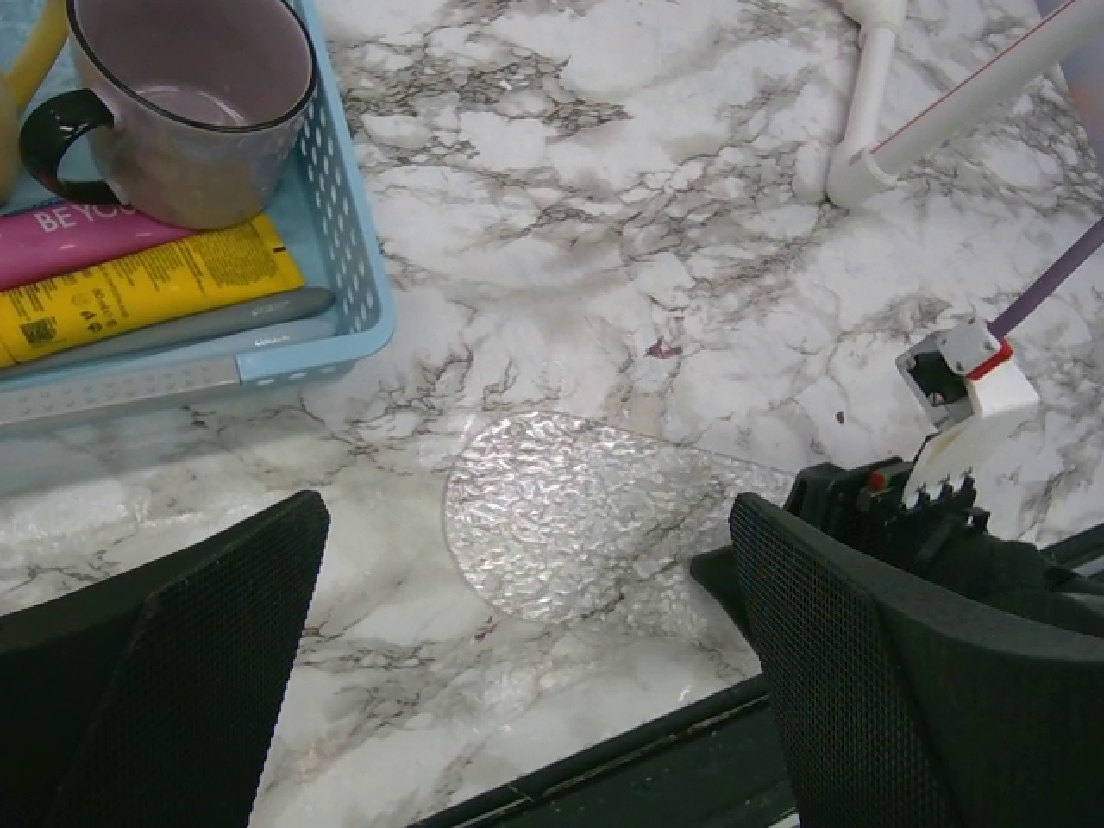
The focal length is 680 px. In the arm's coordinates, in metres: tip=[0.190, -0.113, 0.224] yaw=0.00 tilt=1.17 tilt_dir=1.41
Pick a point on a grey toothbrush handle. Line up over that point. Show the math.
Grey toothbrush handle: at (223, 318)
Going straight down, the gripper lands at: (388, 563)
Offset right in the picture: about -0.089 m
Offset up in the picture: about 0.113 m
Picture right, in the arm's axes = (cos(yaw), sin(yaw)) = (cos(0.00), sin(0.00)) = (1.000, 0.000)
Picture up, in the arm's axes = (-sin(yaw), cos(yaw)) = (0.000, 1.000)
Move = offset right * picture right + offset up * picture up = -0.089 * (1.000, 0.000) + 0.113 * (0.000, 1.000) = (-0.089, 0.113) m
Goal = tip + move = (0.190, -0.113) + (-0.089, 0.113) = (0.101, 0.000) m
Length of the move = sqrt((-0.089)^2 + 0.113^2) = 0.144 m
Lined up before the move (within 0.02 m)? 0.144 >= 0.02, so no
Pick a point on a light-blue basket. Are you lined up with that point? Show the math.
Light-blue basket: at (337, 223)
Going straight down, the gripper lands at: (388, 563)
Offset right in the picture: about -0.042 m
Offset up in the picture: about 0.153 m
Picture right, in the arm's axes = (cos(yaw), sin(yaw)) = (cos(0.00), sin(0.00)) = (1.000, 0.000)
Picture up, in the arm's axes = (-sin(yaw), cos(yaw)) = (0.000, 1.000)
Move = offset right * picture right + offset up * picture up = -0.042 * (1.000, 0.000) + 0.153 * (0.000, 1.000) = (-0.042, 0.153) m
Goal = tip + move = (0.190, -0.113) + (-0.042, 0.153) = (0.148, 0.040) m
Length of the move = sqrt((-0.042)^2 + 0.153^2) = 0.159 m
Lined up (within 0.02 m)? 0.159 >= 0.02, so no
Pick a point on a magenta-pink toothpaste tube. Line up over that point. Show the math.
Magenta-pink toothpaste tube: at (87, 238)
Going straight down, the gripper lands at: (388, 563)
Offset right in the picture: about -0.147 m
Offset up in the picture: about 0.137 m
Picture right, in the arm's axes = (cos(yaw), sin(yaw)) = (cos(0.00), sin(0.00)) = (1.000, 0.000)
Picture up, in the arm's axes = (-sin(yaw), cos(yaw)) = (0.000, 1.000)
Move = offset right * picture right + offset up * picture up = -0.147 * (1.000, 0.000) + 0.137 * (0.000, 1.000) = (-0.147, 0.137) m
Goal = tip + move = (0.190, -0.113) + (-0.147, 0.137) = (0.043, 0.024) m
Length of the move = sqrt((-0.147)^2 + 0.137^2) = 0.201 m
Lined up before the move (within 0.02 m)? 0.201 >= 0.02, so no
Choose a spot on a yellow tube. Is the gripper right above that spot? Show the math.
Yellow tube: at (138, 288)
Going straight down, the gripper lands at: (388, 563)
Offset right in the picture: about -0.123 m
Offset up in the picture: about 0.116 m
Picture right, in the arm's axes = (cos(yaw), sin(yaw)) = (cos(0.00), sin(0.00)) = (1.000, 0.000)
Picture up, in the arm's axes = (-sin(yaw), cos(yaw)) = (0.000, 1.000)
Move = offset right * picture right + offset up * picture up = -0.123 * (1.000, 0.000) + 0.116 * (0.000, 1.000) = (-0.123, 0.116) m
Goal = tip + move = (0.190, -0.113) + (-0.123, 0.116) = (0.067, 0.003) m
Length of the move = sqrt((-0.123)^2 + 0.116^2) = 0.169 m
Lined up (within 0.02 m)? 0.169 >= 0.02, so no
